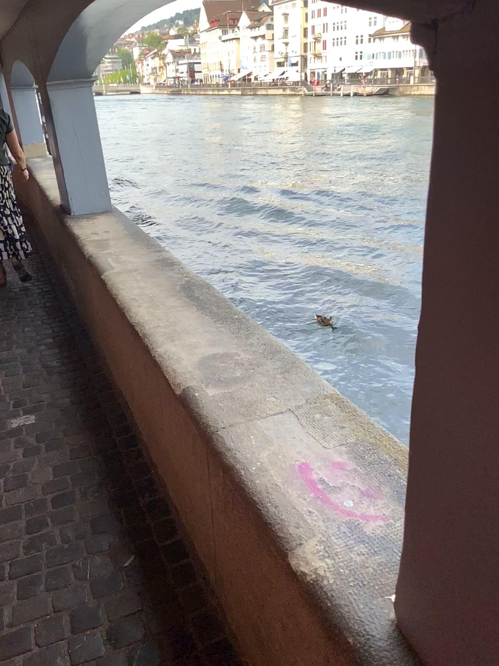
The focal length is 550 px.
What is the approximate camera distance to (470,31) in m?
0.53

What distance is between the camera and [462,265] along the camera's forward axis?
0.59 m

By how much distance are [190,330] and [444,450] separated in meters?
1.39

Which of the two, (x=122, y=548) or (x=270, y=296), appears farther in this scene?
(x=270, y=296)

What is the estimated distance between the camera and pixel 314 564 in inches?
40.4

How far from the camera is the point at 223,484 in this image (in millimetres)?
1368

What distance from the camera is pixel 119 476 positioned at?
2.20m

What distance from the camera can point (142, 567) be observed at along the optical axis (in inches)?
70.0

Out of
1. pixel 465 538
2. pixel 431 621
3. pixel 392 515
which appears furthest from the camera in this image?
pixel 392 515

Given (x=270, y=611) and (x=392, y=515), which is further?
(x=270, y=611)

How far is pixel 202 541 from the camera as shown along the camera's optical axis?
1694 millimetres

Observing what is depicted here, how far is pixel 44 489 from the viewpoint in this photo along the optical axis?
2.15 metres

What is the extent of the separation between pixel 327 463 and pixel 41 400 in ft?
6.34

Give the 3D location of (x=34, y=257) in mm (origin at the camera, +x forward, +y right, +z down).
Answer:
(4543, -1769, -561)

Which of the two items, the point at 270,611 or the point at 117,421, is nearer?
the point at 270,611

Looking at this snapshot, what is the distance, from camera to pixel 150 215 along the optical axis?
140 inches

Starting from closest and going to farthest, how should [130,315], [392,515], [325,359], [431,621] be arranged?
[431,621]
[392,515]
[325,359]
[130,315]

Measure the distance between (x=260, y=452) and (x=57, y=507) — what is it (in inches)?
43.3

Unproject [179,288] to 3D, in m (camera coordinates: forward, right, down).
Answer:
(2.40, -0.30, -0.16)

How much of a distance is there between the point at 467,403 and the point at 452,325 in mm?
90

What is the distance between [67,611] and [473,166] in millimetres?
1655

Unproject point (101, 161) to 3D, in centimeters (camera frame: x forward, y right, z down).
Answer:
(392, -105, -117)

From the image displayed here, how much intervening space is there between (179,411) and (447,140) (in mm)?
1297
